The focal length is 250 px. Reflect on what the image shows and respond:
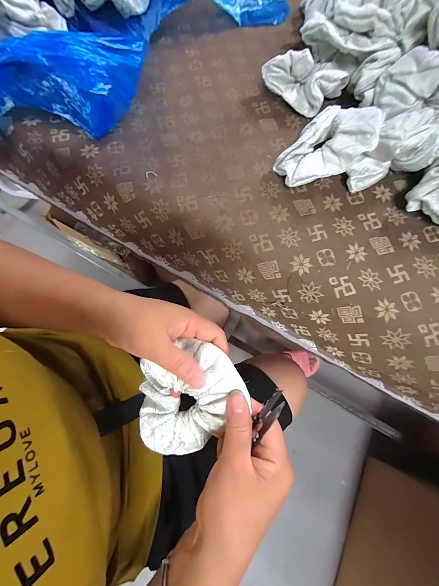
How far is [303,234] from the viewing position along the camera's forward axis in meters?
0.272

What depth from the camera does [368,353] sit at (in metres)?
0.272

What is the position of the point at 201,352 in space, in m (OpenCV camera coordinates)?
(-0.016, 0.055, 0.226)

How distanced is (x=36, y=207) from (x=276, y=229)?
133.7 centimetres

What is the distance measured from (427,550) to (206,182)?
936 mm

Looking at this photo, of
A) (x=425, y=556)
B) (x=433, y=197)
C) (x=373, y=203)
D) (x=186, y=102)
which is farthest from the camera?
(x=425, y=556)

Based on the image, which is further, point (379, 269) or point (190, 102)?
point (190, 102)

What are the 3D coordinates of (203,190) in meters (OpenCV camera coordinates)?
(-0.018, -0.118, 0.285)

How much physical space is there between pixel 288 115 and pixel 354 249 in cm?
20.9

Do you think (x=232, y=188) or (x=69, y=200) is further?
(x=69, y=200)

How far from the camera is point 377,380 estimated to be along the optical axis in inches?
12.27

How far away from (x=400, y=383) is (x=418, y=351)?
0.222 ft

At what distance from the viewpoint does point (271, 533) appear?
835mm

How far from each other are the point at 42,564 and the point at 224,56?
1.879 feet

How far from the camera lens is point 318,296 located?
0.256 metres

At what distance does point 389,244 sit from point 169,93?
34.5 centimetres

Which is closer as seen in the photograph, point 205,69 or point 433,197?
point 433,197

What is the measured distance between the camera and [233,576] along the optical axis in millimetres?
170

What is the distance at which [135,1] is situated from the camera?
38.0 centimetres

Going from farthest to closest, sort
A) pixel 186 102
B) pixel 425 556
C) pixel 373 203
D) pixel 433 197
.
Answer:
pixel 425 556
pixel 186 102
pixel 373 203
pixel 433 197

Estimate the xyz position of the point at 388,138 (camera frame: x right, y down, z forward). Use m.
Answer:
(0.170, -0.156, 0.250)

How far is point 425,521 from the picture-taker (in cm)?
61.2

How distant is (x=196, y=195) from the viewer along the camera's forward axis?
0.926 feet
